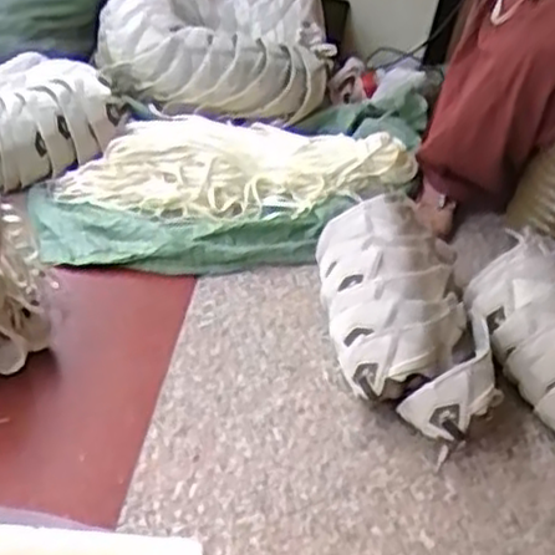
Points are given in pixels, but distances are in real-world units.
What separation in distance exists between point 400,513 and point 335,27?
101.4 cm

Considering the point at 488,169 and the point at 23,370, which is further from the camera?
the point at 488,169

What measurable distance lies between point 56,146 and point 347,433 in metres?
0.70

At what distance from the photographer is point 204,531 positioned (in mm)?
997

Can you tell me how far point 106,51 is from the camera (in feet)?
5.41

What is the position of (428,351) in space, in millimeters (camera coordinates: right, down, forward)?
(190, 93, 1112)

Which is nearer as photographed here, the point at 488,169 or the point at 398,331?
the point at 398,331

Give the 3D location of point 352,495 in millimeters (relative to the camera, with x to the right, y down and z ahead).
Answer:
(92, 265, 1062)

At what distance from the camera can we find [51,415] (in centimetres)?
109.7

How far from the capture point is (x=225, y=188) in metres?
1.42

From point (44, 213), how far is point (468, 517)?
842 mm

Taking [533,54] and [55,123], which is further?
[55,123]

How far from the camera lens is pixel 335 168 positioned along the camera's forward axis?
56.46 inches

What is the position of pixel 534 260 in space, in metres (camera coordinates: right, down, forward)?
(0.356, -0.022, 1.244)

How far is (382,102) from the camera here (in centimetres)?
161.1

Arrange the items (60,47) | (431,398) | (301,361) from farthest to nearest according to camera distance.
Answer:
(60,47), (301,361), (431,398)

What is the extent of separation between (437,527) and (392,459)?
4.22 inches

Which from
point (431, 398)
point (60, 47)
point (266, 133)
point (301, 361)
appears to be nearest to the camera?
point (431, 398)

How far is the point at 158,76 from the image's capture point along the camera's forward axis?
1.52m

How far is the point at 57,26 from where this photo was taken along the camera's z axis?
5.823ft

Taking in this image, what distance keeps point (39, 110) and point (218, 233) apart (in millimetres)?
365

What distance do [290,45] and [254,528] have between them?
2.968 ft

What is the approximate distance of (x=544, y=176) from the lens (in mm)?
1368
